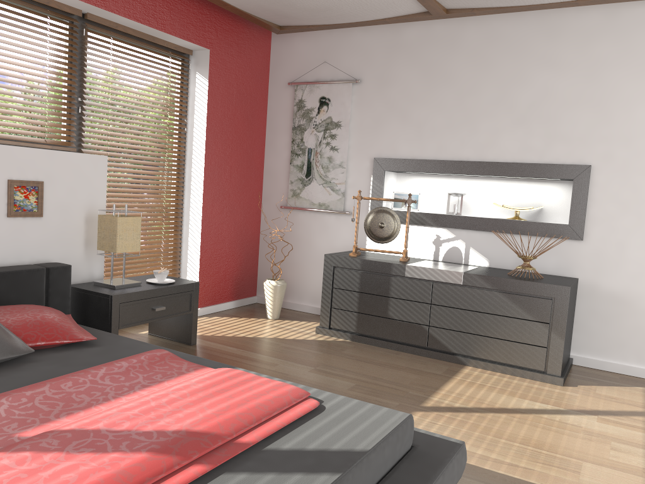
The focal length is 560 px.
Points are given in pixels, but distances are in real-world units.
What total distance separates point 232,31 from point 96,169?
1801mm

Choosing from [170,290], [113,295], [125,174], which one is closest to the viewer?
[113,295]

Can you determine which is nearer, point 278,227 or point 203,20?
point 203,20

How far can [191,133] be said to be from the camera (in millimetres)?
4451

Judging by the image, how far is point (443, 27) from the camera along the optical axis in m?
4.22

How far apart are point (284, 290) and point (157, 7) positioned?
2.29 metres

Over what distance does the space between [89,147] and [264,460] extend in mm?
2795

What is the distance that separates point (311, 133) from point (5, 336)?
312 centimetres

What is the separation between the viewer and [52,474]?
1335 millimetres

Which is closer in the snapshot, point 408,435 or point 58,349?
point 408,435

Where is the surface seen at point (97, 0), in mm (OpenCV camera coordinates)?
(-1378, -1482, 3427)

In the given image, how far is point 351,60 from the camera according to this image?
461 cm

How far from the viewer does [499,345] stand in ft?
11.7

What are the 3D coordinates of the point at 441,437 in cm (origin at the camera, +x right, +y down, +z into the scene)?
(45, 73, 210)

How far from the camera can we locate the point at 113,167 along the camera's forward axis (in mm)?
3896

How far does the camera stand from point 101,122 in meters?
3.74

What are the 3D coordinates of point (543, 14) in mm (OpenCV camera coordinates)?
(1533, -1573, 3869)

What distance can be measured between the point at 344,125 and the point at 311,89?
1.51ft

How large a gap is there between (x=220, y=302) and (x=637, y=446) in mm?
3210

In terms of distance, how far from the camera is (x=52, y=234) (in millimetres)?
3216

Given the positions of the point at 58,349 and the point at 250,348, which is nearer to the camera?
the point at 58,349

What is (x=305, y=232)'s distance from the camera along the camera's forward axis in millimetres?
4911

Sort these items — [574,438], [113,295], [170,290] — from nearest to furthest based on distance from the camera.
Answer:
[574,438], [113,295], [170,290]
